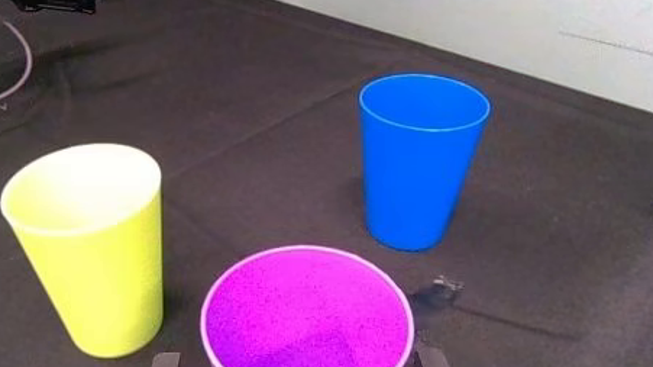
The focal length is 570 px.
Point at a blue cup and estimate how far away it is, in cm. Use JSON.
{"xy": [406, 193], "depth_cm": 28.8}
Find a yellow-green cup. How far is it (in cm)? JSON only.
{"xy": [80, 208], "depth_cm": 25.9}
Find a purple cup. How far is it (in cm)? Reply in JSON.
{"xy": [306, 327], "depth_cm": 21.3}
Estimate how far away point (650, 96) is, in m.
0.657
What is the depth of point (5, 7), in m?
0.694
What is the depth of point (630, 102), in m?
0.677
